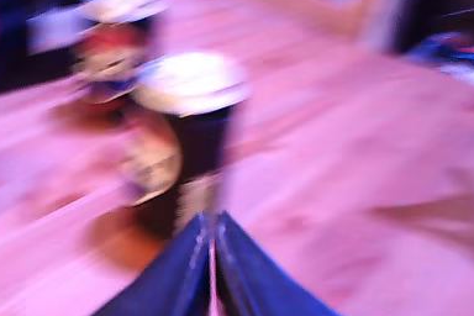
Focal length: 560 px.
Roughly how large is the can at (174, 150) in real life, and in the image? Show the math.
Real size: about 12.4 cm
Edge pixels: (153, 233), (201, 52)
Size in pixels = sqrt((201 - 153)^2 + (233 - 52)^2) = 187 px
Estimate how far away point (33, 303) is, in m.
0.313
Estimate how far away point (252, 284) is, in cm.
9.4
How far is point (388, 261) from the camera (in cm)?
38.1
